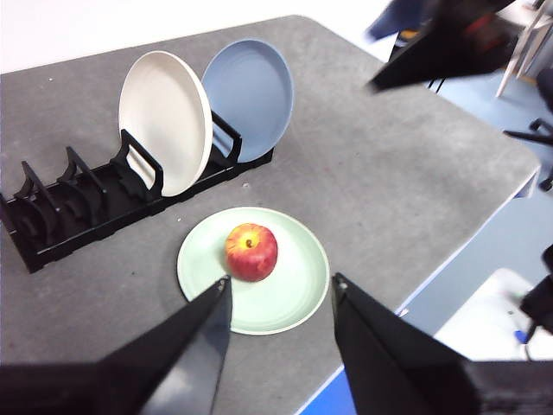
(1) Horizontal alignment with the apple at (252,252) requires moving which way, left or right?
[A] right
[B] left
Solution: B
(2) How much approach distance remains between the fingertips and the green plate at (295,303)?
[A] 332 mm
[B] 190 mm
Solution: A
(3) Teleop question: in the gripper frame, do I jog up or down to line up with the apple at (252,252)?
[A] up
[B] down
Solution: B
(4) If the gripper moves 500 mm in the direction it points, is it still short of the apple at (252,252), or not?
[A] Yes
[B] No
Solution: B
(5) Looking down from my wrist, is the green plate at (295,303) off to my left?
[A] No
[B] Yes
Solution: A
